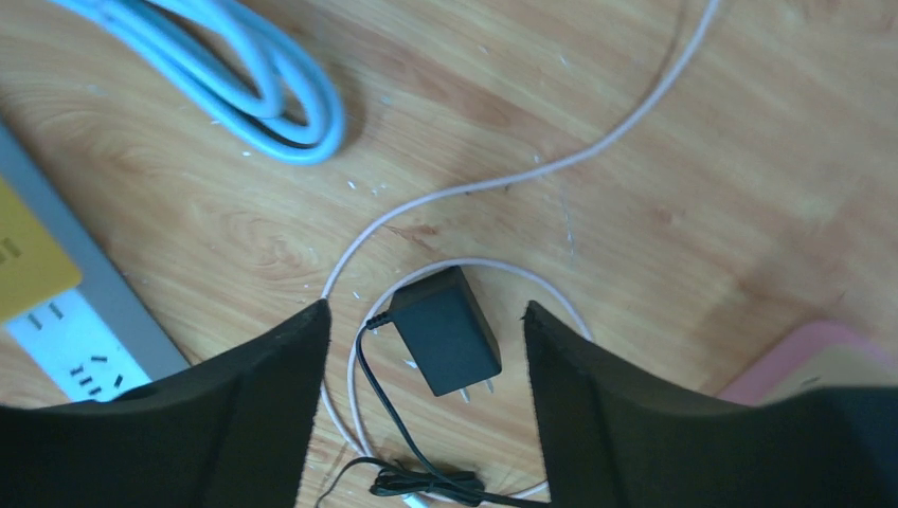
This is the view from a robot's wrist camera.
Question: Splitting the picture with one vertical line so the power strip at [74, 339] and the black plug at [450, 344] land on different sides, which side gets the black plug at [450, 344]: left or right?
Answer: Right

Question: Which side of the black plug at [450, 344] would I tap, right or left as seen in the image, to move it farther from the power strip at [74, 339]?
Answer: Left

